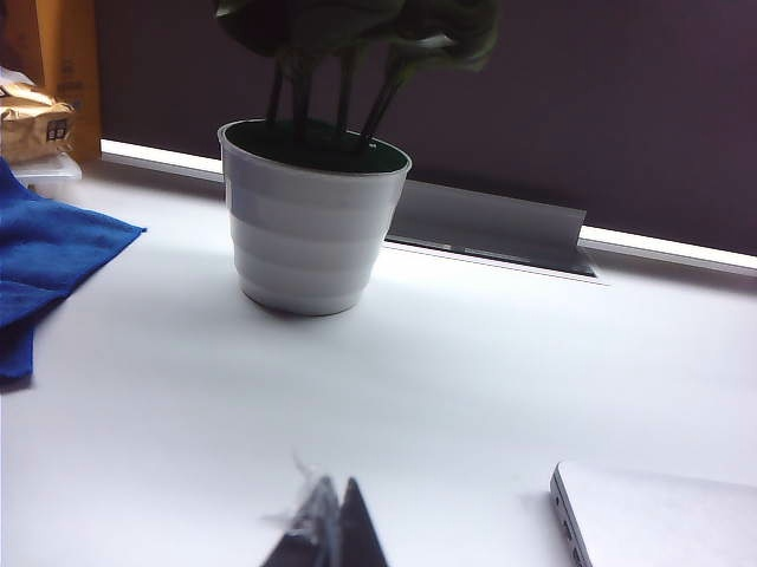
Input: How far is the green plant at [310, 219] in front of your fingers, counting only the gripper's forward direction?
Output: 30 centimetres.
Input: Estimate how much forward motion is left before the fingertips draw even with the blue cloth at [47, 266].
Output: 32 centimetres.
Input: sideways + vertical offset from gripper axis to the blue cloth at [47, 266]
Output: 27 centimetres to the left / 12 centimetres down.
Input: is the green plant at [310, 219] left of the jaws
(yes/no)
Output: Yes.
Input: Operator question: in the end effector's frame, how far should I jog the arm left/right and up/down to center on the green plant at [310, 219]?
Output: 5 centimetres to the left / 7 centimetres down.
